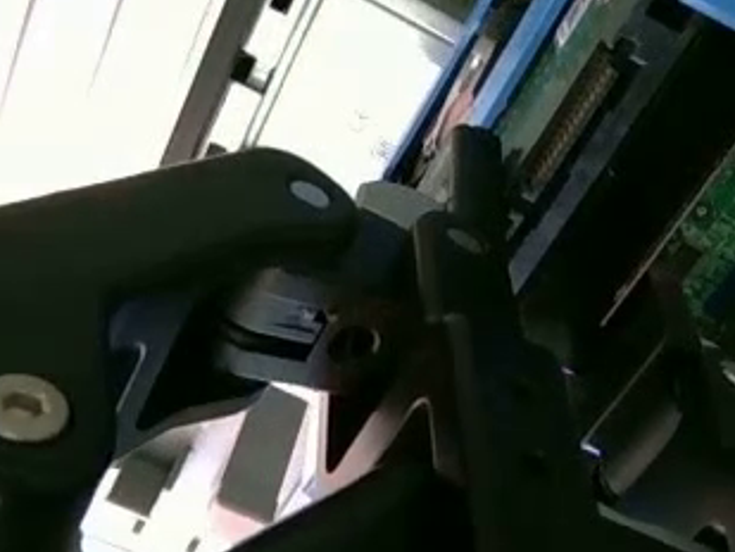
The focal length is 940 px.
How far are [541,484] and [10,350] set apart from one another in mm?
44

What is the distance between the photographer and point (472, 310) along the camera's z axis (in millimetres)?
100

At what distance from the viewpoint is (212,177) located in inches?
4.18

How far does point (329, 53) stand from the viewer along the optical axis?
1.024ft

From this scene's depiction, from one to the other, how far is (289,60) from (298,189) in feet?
0.697

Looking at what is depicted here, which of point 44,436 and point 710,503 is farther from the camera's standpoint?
point 710,503

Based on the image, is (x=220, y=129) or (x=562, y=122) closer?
(x=562, y=122)

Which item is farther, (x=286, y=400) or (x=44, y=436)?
(x=286, y=400)

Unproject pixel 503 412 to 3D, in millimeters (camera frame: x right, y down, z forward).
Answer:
(13, 13, 86)

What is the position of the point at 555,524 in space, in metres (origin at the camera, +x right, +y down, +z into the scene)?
(0.015, 0.020, 0.076)

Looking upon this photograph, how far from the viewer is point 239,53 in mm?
307

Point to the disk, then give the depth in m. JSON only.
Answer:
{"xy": [631, 82], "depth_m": 0.124}

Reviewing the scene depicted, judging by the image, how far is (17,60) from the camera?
1.640 feet

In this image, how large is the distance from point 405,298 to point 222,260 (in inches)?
0.89

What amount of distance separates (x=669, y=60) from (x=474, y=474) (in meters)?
0.070

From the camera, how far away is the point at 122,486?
24.08 inches

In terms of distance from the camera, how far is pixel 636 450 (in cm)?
12.2

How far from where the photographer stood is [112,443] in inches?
2.92
